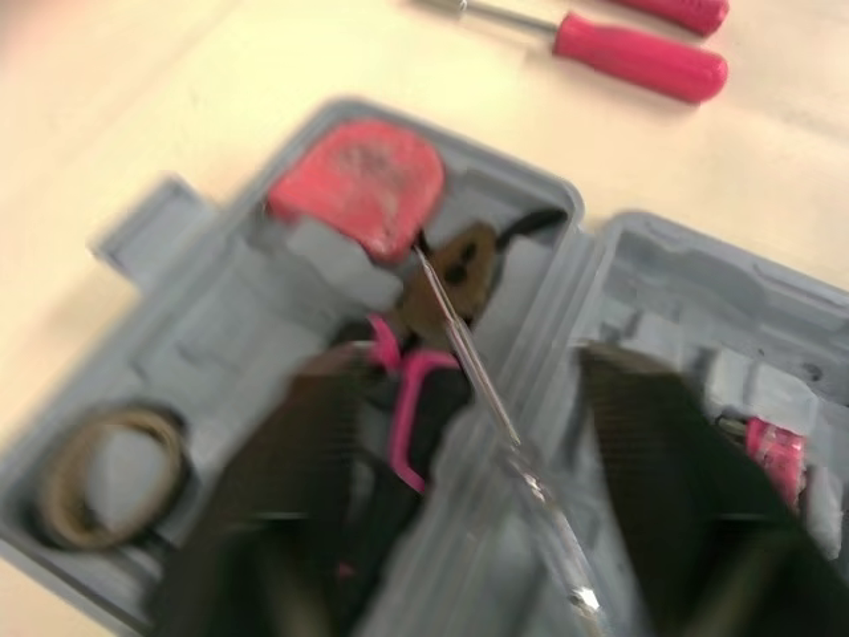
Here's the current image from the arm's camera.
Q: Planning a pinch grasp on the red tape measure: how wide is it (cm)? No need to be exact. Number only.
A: 5
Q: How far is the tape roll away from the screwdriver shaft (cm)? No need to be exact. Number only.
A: 12
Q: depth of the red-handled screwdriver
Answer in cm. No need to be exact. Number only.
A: 26
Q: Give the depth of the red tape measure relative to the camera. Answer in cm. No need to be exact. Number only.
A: 20
